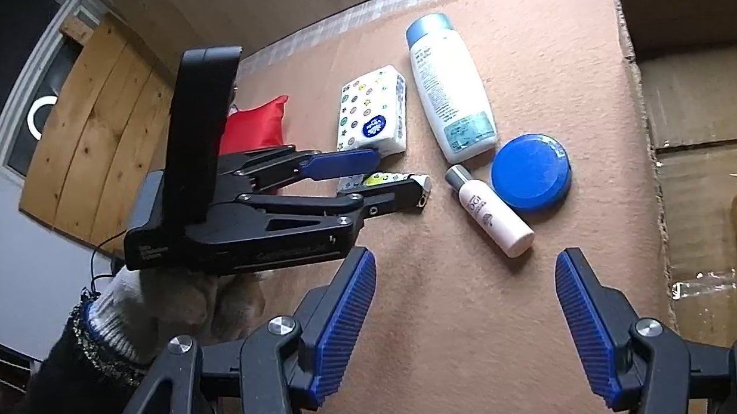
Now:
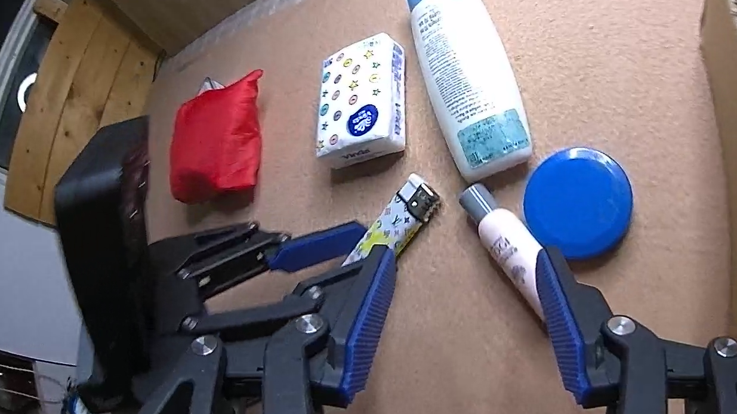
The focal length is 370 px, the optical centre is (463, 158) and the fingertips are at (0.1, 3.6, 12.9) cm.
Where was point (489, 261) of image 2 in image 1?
[467, 220]
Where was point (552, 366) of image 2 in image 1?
[519, 298]
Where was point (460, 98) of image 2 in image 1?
[446, 105]
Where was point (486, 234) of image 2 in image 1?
[463, 196]
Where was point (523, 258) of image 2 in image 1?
[491, 209]
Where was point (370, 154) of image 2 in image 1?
[379, 152]
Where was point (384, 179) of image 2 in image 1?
[390, 172]
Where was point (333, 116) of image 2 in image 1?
[351, 124]
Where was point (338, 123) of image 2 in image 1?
[354, 129]
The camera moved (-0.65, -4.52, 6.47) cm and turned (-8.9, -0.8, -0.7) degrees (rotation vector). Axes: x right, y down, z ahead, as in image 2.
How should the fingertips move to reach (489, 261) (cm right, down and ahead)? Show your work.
Match in image 1: (467, 220)
Lens distortion: small
Corrected for the turn = (467, 220) rotated by (8.9, 0.8, 0.7) degrees = (472, 162)
Parallax in y = 162 - 261 = -99 px
Pixels from centre = 162 - 158 = 4 px
Depth = (focal length * move down - pixels from centre * move ahead) / parallax = (370 * (-4.52) - 4 * 6.47) / (-99) = (-1672.4 - 25.88) / (-99) = -1698.28 / (-99) = 17.2 cm
Right of the camera: about 1.2 cm
Down from the camera: about 5.0 cm
From the fingertips = (right, down, depth) - fingertips = (1.2, 5.0, 17.2) - (0.1, 3.6, 12.9) = (1.1, 1.4, 4.3) cm
Is that point where the fingertips would close? no
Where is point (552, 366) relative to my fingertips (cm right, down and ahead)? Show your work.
Match in image 1: (519, 298)
Lens distortion: too large to triangulate
Depth by eye: about 14.5 cm
Right of the camera: about 4.0 cm
Down from the camera: about 9.5 cm
From the fingertips = (right, down, depth) - fingertips = (4.0, 9.5, 14.5) - (0.1, 3.6, 12.9) = (3.9, 5.9, 1.6) cm
Is that point where the fingertips would close? no
